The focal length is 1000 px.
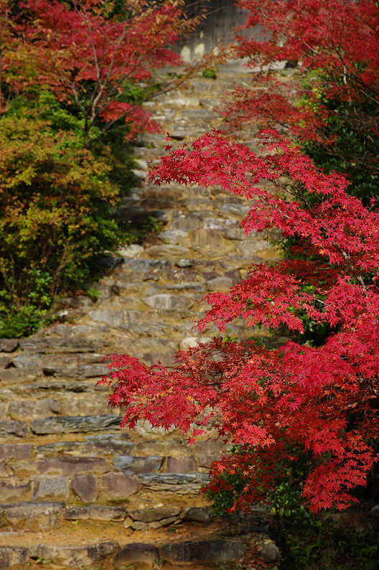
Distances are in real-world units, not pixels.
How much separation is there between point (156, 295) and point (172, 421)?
778 cm

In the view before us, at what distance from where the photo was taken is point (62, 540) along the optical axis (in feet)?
24.3

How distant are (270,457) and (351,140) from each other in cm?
628

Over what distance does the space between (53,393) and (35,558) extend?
10.8 ft

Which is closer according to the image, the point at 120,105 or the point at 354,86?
the point at 354,86

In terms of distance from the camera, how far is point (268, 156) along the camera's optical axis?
5.76m

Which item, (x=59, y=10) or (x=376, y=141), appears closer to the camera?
(x=376, y=141)

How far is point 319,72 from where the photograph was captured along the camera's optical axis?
1620 cm

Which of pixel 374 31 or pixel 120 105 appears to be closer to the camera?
pixel 374 31

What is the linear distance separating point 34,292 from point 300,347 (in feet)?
26.0

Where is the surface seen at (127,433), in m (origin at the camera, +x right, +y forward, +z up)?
(-0.60, 9.66, -1.44)

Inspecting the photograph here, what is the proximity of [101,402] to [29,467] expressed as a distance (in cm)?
152

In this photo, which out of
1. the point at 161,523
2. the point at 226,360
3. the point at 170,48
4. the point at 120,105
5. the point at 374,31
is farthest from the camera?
the point at 170,48

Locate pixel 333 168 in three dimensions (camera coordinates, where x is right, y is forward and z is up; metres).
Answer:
(1.60, 11.08, 1.29)

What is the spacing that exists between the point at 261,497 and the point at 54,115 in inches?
383

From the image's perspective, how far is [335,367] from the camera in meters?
4.57

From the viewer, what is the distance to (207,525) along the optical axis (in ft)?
25.7

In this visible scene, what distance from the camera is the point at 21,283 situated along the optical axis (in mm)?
12617

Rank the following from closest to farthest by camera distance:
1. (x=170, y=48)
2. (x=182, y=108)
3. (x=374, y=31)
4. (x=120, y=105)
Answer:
(x=374, y=31) < (x=120, y=105) < (x=182, y=108) < (x=170, y=48)

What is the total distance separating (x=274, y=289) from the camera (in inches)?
228

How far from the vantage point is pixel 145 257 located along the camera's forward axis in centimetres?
1498

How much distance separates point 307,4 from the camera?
12937mm

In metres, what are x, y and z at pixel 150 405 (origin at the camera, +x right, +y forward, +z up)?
(-0.22, 5.59, -0.67)
